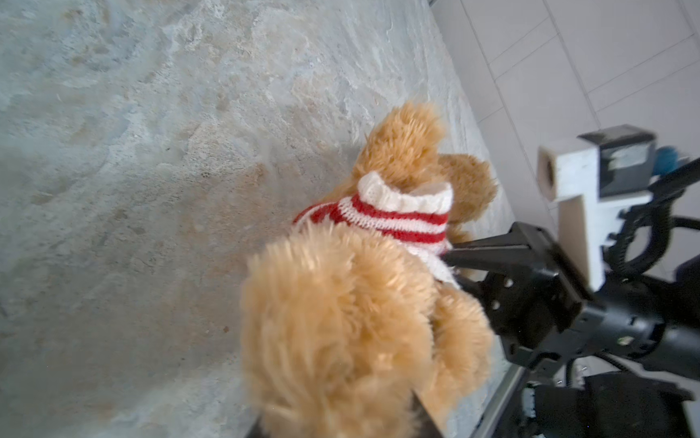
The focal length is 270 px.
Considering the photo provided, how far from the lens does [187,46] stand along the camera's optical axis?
231 mm

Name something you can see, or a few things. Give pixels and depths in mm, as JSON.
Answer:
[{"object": "white collar", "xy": [391, 195], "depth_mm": 141}]

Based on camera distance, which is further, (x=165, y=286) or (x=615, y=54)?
(x=615, y=54)

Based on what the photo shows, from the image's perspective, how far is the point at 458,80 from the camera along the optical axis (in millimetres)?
634

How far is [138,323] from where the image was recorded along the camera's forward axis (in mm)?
153

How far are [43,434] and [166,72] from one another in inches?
8.78

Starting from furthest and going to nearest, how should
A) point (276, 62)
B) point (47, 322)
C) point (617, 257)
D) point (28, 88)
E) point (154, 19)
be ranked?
point (276, 62) > point (154, 19) > point (617, 257) > point (28, 88) > point (47, 322)

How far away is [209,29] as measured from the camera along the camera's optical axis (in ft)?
0.820

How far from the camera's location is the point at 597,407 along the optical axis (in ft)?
1.003

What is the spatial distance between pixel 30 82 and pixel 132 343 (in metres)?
0.156

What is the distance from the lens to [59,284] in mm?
138

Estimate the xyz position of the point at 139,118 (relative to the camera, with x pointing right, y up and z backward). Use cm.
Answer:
(-14.9, 6.5, -18.9)

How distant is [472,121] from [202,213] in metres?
0.598

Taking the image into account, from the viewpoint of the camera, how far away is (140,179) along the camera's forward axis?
178mm

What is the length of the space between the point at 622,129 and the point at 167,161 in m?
0.292

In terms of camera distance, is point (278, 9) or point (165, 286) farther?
point (278, 9)

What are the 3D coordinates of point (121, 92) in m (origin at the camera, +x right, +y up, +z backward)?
(-0.159, 0.082, -0.188)

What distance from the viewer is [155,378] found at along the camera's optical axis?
0.150 metres
